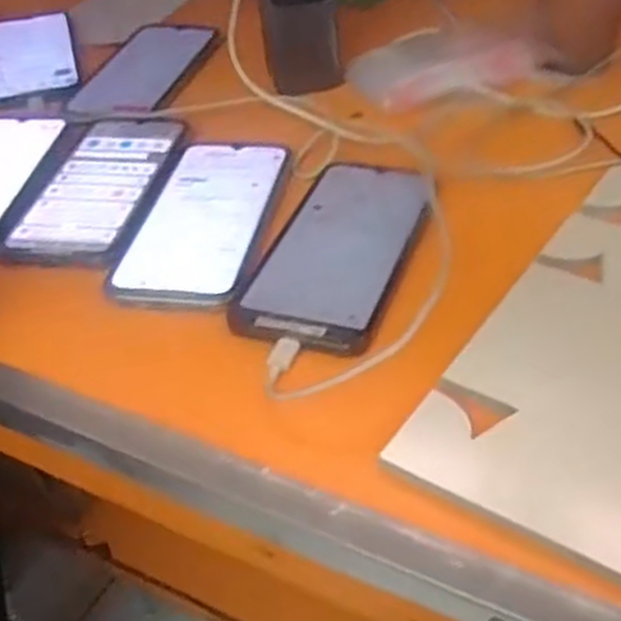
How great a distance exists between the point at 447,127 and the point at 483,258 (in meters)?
0.111

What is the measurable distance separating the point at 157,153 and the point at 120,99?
10.1 cm

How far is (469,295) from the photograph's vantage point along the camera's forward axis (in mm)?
521

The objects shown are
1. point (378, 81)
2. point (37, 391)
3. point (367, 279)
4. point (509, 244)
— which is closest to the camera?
point (37, 391)

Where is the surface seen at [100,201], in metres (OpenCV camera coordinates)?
(-0.139, -0.073, 0.552)

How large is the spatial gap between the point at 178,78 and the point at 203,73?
22 mm

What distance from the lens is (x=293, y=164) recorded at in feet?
1.883

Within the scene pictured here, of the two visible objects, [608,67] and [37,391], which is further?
[608,67]

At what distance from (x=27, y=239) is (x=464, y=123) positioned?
0.307m

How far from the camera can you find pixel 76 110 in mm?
663

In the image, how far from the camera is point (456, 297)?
51.5cm

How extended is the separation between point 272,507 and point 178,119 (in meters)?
0.366

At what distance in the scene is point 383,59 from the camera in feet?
2.249

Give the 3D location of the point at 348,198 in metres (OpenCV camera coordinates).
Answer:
(0.024, -0.072, 0.528)

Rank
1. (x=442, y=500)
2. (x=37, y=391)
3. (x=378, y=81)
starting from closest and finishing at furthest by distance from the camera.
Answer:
(x=442, y=500), (x=37, y=391), (x=378, y=81)

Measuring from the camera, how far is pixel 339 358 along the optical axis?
0.424 meters

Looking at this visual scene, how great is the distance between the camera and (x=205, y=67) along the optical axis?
0.692 meters

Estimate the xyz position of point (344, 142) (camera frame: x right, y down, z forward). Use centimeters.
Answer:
(2.4, -11.8, 57.7)

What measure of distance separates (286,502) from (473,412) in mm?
97

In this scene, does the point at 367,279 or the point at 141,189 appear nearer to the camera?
the point at 367,279

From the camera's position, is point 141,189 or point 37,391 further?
point 141,189

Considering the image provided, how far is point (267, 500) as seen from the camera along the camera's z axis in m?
0.369

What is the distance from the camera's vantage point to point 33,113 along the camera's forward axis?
66.7 centimetres
